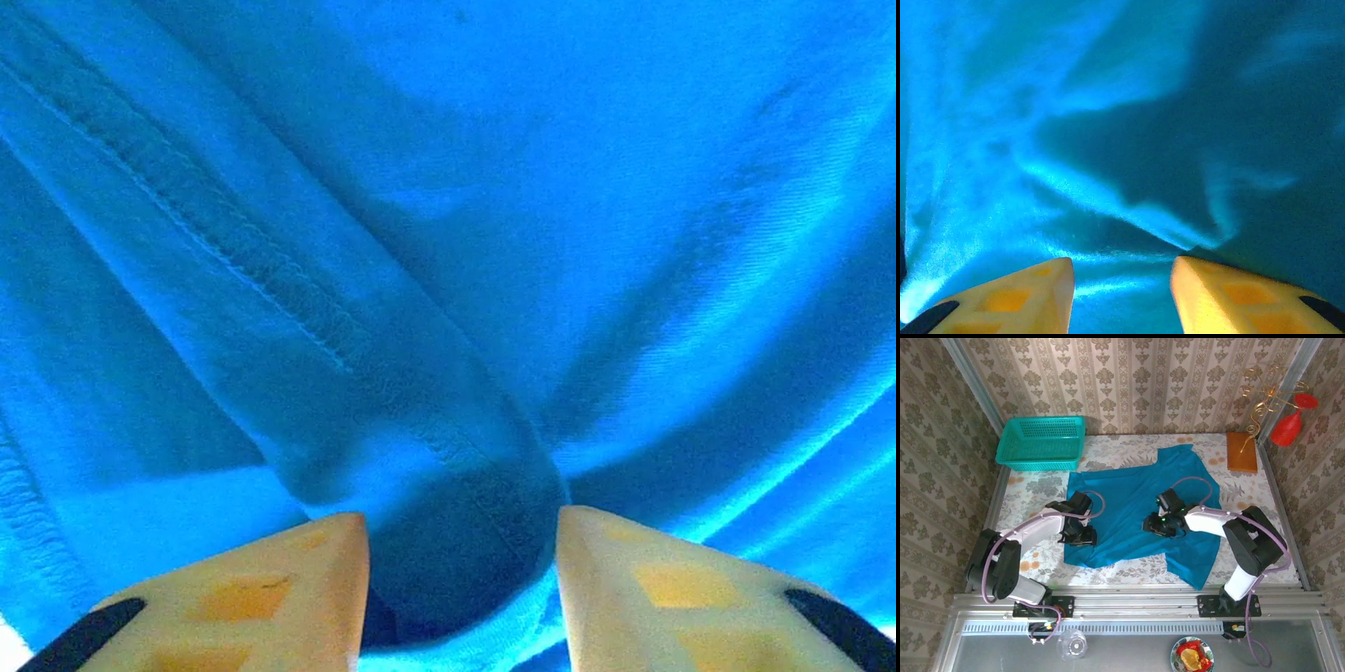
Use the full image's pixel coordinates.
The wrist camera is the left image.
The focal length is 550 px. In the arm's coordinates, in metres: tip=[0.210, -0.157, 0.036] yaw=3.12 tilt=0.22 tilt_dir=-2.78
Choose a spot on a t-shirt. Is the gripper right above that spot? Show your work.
T-shirt: at (462, 532)
Where the gripper would land: (452, 502)
Offset right in the image ≈ 0.002 m
Offset up in the image ≈ -0.007 m
Image right, in the arm's axes = (cos(yaw), sin(yaw)) = (cos(3.12), sin(3.12)) = (-1.000, 0.022)
Image up, in the arm's axes = (-sin(yaw), cos(yaw)) = (-0.022, -1.000)
Move = offset right × image right + offset up × image up = 0.002 × (-1.000, 0.022) + (-0.007) × (-0.022, -1.000) = (-0.002, 0.007) m
Goal = tip + move = (0.210, -0.157) + (-0.002, 0.007) = (0.208, -0.150) m
Distance to move = √((-0.002)² + 0.007²) = 0.007 m
Lined up (within 0.02 m)? 0.007 < 0.02, so yes
